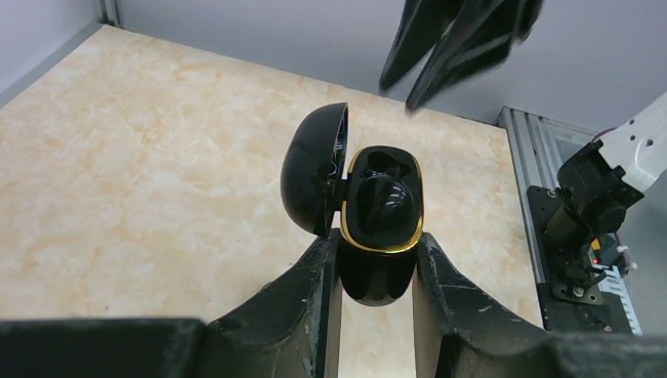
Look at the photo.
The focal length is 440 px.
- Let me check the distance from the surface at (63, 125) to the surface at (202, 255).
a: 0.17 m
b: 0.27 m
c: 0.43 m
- b: 0.27 m
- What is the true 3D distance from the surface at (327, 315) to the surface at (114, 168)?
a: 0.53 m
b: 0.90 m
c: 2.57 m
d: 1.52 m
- a: 0.53 m
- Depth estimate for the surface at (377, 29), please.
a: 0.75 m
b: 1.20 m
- a: 0.75 m
